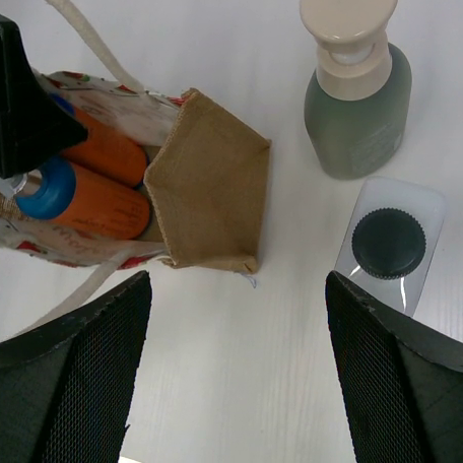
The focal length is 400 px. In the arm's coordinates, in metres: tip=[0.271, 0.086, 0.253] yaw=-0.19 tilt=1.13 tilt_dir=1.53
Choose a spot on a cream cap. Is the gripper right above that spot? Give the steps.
Cream cap: at (346, 10)
Going straight down, the gripper lands at: (318, 302)
Gap right in the picture: about 0.046 m
Gap up in the picture: about 0.132 m
Picture right, in the arm's axes = (cos(yaw), sin(yaw)) = (cos(-0.19), sin(-0.19)) = (0.982, -0.189)
Picture up, in the arm's axes = (-sin(yaw), cos(yaw)) = (0.189, 0.982)
Move = gap right * picture right + gap up * picture up = 0.046 * (0.982, -0.189) + 0.132 * (0.189, 0.982) = (0.070, 0.121) m
Goal = tip + move = (0.271, 0.086) + (0.070, 0.121) = (0.341, 0.207) m
Length of the move = sqrt(0.070^2 + 0.121^2) = 0.140 m
Lined up (within 0.02 m)? 0.140 >= 0.02, so no
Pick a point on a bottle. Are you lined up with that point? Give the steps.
Bottle: at (358, 92)
Going straight down, the gripper lands at: (318, 302)
Gap right in the picture: about 0.049 m
Gap up in the picture: about 0.121 m
Picture right, in the arm's axes = (cos(yaw), sin(yaw)) = (cos(-0.19), sin(-0.19)) = (0.982, -0.189)
Picture up, in the arm's axes = (-sin(yaw), cos(yaw)) = (0.189, 0.982)
Move = gap right * picture right + gap up * picture up = 0.049 * (0.982, -0.189) + 0.121 * (0.189, 0.982) = (0.071, 0.110) m
Goal = tip + move = (0.271, 0.086) + (0.071, 0.110) = (0.342, 0.196) m
Length of the move = sqrt(0.071^2 + 0.110^2) = 0.131 m
Lined up (within 0.02 m)? 0.131 >= 0.02, so no
